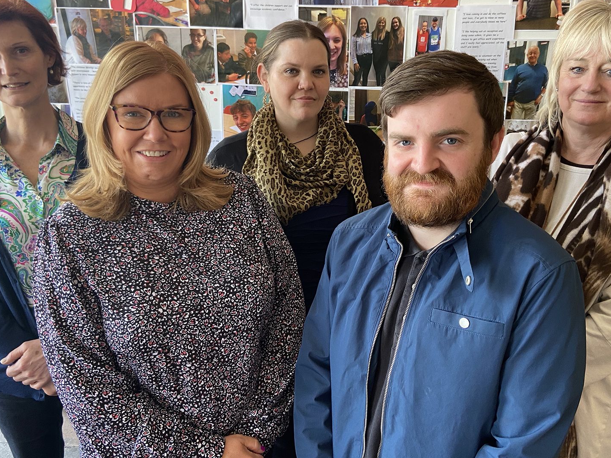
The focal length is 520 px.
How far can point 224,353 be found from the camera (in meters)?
1.31

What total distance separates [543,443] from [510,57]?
186cm

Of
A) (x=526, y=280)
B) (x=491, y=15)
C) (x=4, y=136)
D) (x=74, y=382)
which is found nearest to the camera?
(x=526, y=280)

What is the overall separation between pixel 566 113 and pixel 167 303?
1.19 metres

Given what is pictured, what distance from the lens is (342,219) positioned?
181 cm

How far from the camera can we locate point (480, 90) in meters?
1.04

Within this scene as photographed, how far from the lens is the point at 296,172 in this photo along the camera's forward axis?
1798mm

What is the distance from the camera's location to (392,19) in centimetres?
235

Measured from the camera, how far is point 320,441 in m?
1.28

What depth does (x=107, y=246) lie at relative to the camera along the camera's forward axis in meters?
1.26

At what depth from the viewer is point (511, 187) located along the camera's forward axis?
152cm

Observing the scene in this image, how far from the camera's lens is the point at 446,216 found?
1.05m

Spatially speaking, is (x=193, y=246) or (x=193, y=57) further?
(x=193, y=57)

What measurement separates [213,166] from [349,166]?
0.47m

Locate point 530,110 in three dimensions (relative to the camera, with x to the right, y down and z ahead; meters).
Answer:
(1.07, -0.57, 2.40)

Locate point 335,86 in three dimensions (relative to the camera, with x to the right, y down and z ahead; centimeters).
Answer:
(14, -70, 250)

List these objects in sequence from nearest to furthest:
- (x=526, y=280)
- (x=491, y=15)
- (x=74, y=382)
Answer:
(x=526, y=280) < (x=74, y=382) < (x=491, y=15)

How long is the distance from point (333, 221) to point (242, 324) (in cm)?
60

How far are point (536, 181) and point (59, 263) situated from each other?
1282 mm

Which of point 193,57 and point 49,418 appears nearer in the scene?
point 49,418

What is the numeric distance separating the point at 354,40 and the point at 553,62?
44.6 inches

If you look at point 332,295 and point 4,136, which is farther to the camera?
point 4,136

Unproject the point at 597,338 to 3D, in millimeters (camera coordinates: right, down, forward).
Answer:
(759, 283, 1316)
